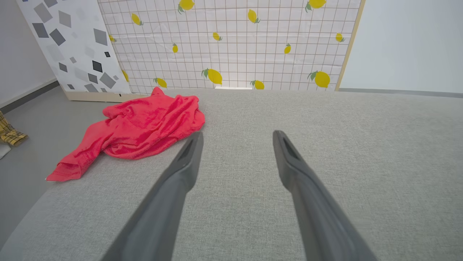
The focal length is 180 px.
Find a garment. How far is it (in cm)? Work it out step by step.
Location: (137, 124)
Endpoints: (62, 158), (198, 104)
Apparent size = sqrt((198 - 62)^2 + (158 - 104)^2) = 146 px
True size: about 25.0 cm
Depth = focal length * true size / apparent size = 180 * 25.0 / 146 = 30.8 cm
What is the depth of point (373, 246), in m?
0.182
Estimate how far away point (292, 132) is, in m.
0.323
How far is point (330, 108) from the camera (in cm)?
38.7
